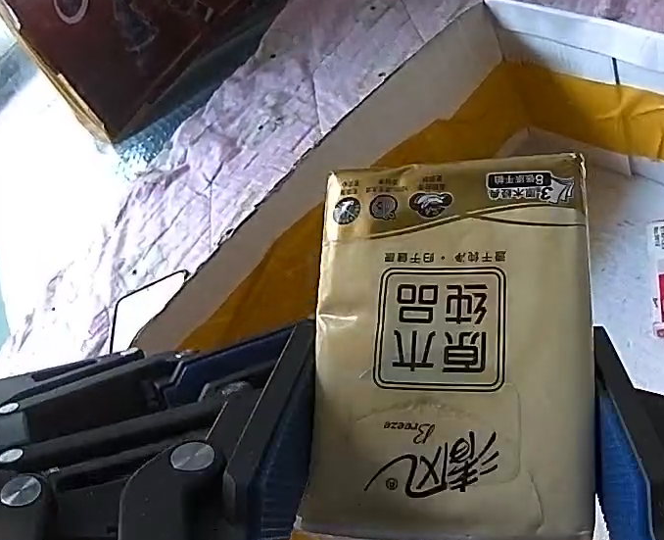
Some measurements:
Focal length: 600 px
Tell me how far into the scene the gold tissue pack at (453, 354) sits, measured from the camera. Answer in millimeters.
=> 97 mm
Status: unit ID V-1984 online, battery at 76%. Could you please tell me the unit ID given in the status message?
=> It is V-1984.
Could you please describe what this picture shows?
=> A black and blue gripper holds a gold pack with Chinese writing, seen upside down, above an open white box with yellow-brown tape, with a pale pink quilted cloth behind it.
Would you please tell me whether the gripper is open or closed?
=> The gripper's jaws are closed around a gold pack, held apart by its width.
